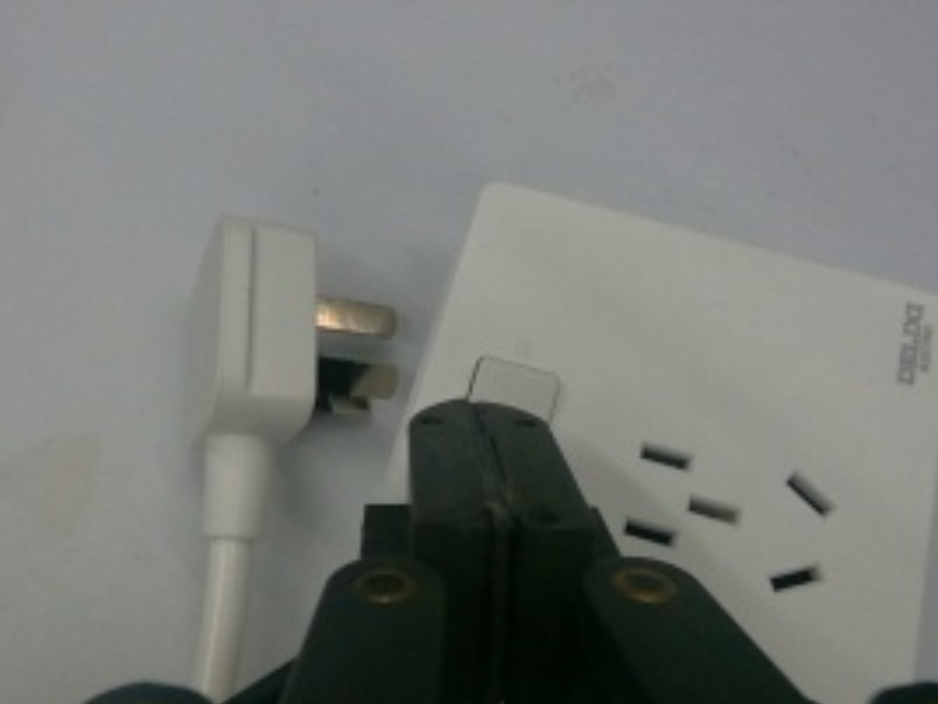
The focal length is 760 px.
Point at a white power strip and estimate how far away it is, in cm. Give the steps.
Location: (729, 369)
Endpoints: (419, 382), (927, 514)
Size in pixels = sqrt((927 - 419)**2 + (514 - 382)**2) = 525 px
True size ~ 8.3 cm
Distance from the camera = focal length * true size / size in pixels = 760 * 8.3 / 525 = 12.0 cm
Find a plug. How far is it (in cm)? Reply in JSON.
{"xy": [264, 380], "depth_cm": 11.8}
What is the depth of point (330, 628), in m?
0.07
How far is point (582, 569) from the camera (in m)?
0.07
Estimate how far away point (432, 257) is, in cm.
15.9
